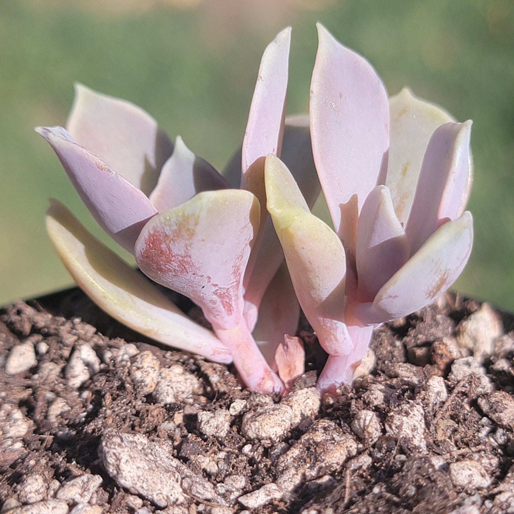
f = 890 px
* **depth reading for the pale pink leaf @ (346,123):** 4.2 inches.
* **the small stone @ (151,470) grasp width:** 0.3 inches.
* **the thick fleshy leaf @ (255,159) depth estimate:** 4.1 inches.
* **the echeveria rosette @ (370,212) width:** 0.9 inches.
